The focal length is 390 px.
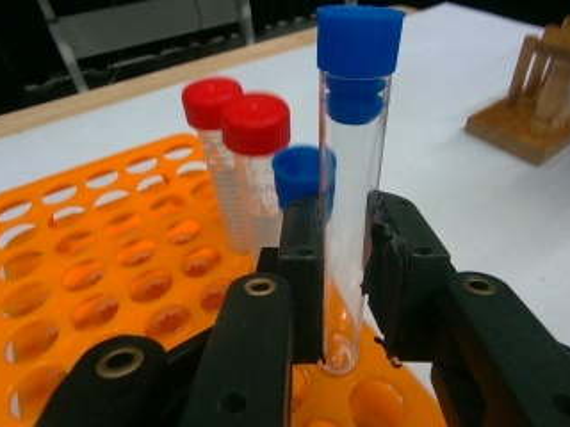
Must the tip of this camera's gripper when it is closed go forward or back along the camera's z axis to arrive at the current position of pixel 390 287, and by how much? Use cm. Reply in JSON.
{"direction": "back", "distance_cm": 3.3}

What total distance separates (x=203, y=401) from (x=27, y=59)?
2238 mm

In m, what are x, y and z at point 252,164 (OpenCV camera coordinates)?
(-0.010, -0.015, 0.118)

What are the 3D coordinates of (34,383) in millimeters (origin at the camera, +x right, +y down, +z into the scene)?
(-87, 59, 139)

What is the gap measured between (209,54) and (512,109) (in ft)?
6.540

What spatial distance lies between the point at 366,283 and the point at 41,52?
2.231 metres

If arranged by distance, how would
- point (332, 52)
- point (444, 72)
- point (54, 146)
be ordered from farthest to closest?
point (444, 72), point (54, 146), point (332, 52)

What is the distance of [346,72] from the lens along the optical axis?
0.060 meters

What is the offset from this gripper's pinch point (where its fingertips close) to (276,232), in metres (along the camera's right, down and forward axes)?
(-0.020, -0.001, 0.019)

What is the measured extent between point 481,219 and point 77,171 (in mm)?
250

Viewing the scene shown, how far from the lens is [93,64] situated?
77.81 inches

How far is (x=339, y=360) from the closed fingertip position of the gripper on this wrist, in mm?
34

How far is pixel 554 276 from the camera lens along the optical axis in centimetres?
20.8

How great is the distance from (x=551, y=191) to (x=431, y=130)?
0.347 ft

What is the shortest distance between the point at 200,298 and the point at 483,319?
11.9 cm

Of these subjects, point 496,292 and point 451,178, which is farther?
point 451,178

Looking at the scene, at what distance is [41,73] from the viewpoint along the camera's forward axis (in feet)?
6.215

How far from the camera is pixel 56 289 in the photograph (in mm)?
167

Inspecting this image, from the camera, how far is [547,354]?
0.053 m

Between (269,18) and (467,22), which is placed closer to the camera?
(467,22)

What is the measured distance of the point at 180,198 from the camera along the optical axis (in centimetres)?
20.6

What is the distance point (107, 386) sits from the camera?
56mm

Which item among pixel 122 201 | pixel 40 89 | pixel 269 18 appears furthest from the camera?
pixel 269 18

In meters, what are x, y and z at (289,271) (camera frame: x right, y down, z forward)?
(0.001, 0.012, 0.077)

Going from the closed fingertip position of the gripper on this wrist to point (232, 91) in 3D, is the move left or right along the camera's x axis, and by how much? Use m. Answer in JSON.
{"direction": "left", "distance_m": 0.035}

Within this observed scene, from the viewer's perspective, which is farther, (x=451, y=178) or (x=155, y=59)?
(x=155, y=59)

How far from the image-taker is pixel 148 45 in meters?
2.041
